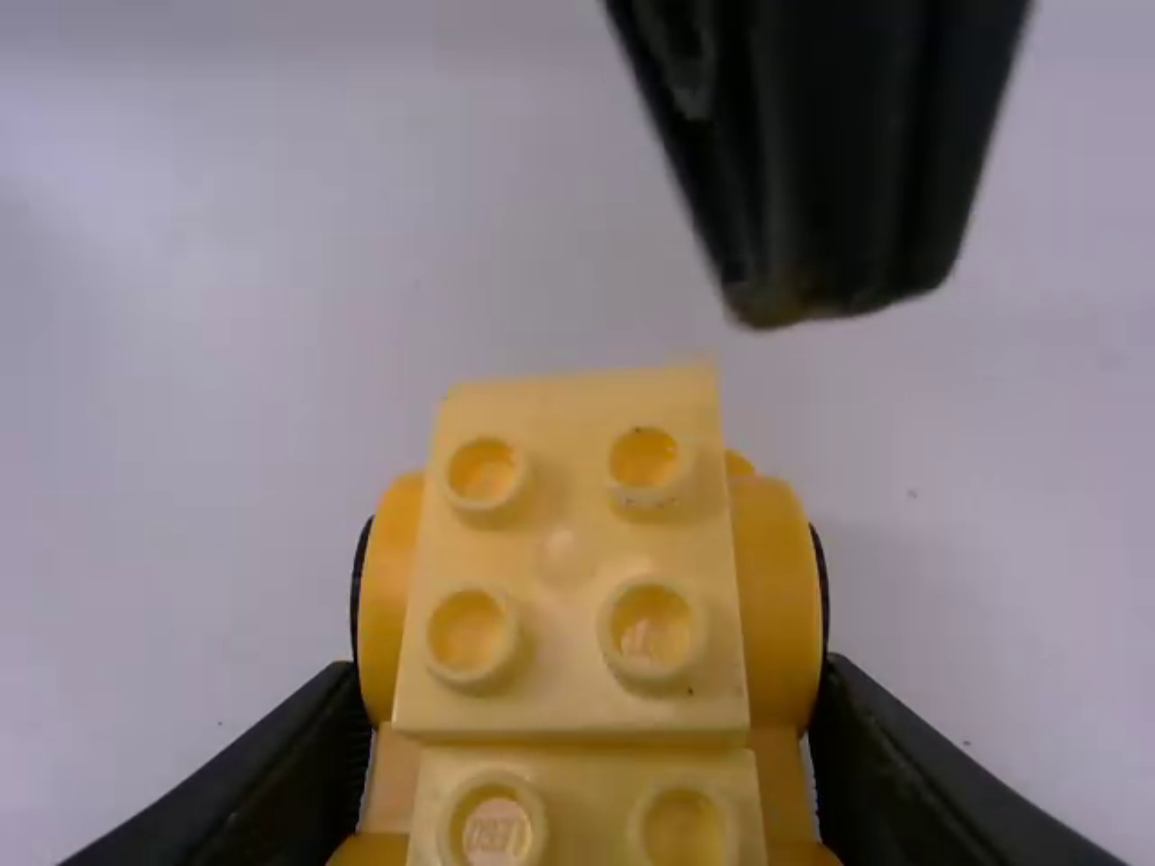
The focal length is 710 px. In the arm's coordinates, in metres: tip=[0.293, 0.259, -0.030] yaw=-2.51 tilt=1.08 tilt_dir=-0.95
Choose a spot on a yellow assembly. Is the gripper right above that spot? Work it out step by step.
Yellow assembly: pixel (563, 560)
Going straight down, the gripper lands at: (584, 700)
Gap right in the picture ≈ -0.002 m
Gap up in the picture ≈ 0.005 m
Picture right, in the arm's axes = (cos(yaw), sin(yaw)) = (cos(-2.51), sin(-2.51)) = (-0.807, -0.590)
Picture up, in the arm's axes = (-sin(yaw), cos(yaw)) = (0.590, -0.807)
Move = gap right * picture right + gap up * picture up = -0.002 * (-0.807, -0.590) + 0.005 * (0.590, -0.807) = (0.005, -0.003) m
New position = tip + move = (0.293, 0.259) + (0.005, -0.003) = (0.298, 0.256) m
Length of the move = sqrt(0.005^2 + (-0.003)^2) = 0.006 m
Lined up (within 0.02 m)? 0.006 < 0.02, so yes
